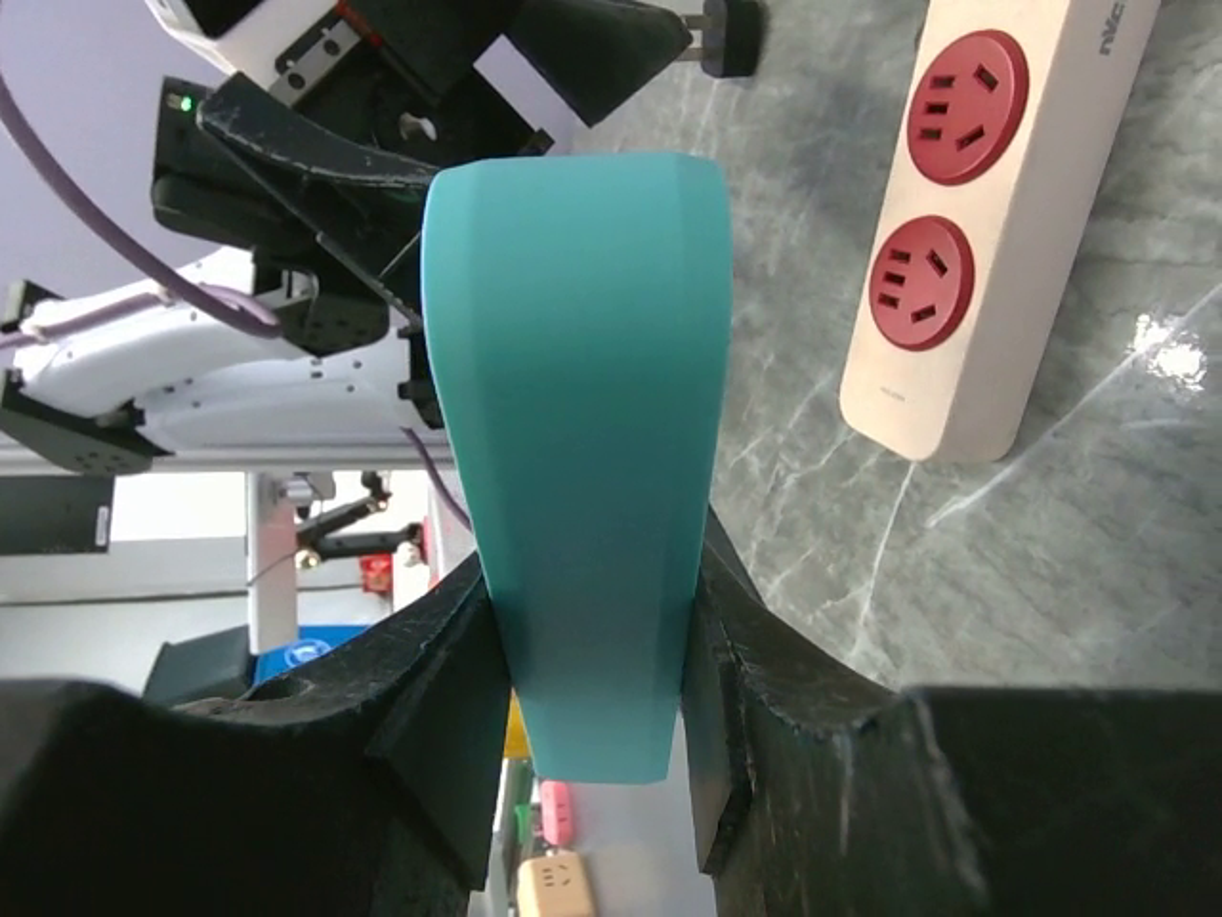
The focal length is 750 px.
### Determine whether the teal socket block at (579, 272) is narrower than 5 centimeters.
yes

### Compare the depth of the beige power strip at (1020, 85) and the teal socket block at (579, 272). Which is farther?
the beige power strip

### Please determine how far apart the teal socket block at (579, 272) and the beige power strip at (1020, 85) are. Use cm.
16 centimeters

